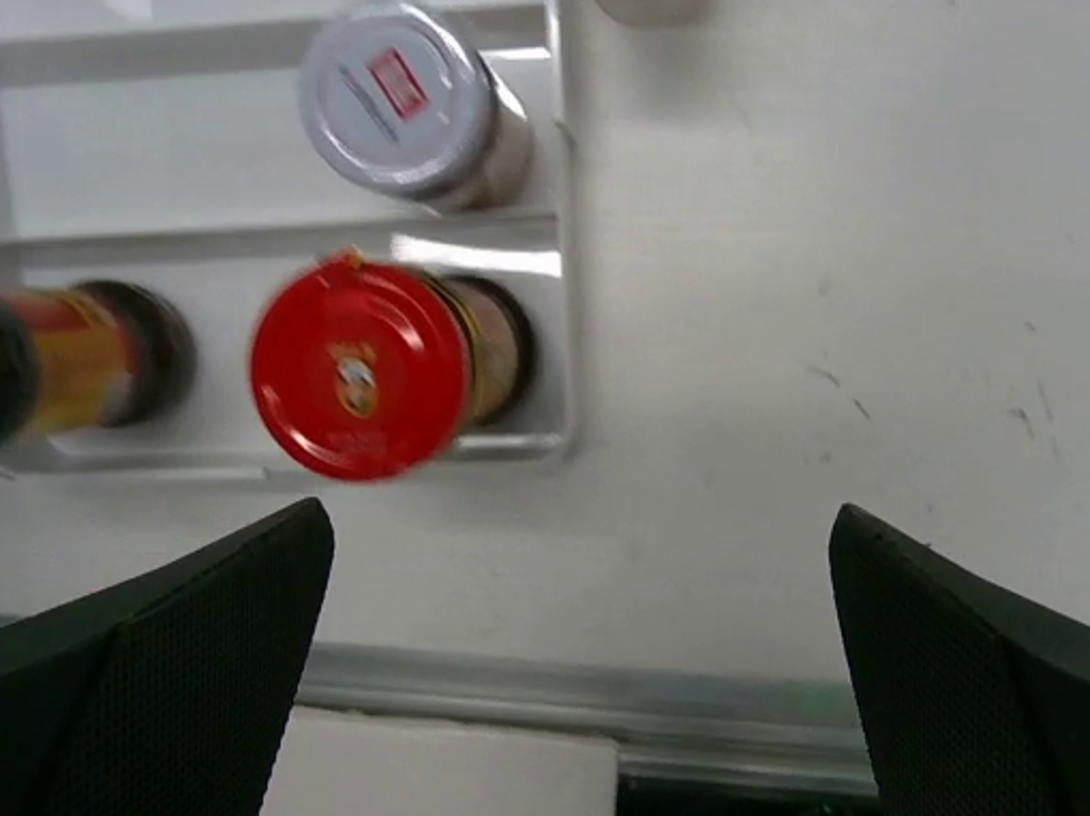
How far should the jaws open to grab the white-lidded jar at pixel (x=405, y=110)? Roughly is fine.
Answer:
About 59 mm
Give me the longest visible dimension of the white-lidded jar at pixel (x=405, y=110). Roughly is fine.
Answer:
About 85 mm
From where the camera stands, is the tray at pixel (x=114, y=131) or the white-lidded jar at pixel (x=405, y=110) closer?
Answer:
The white-lidded jar
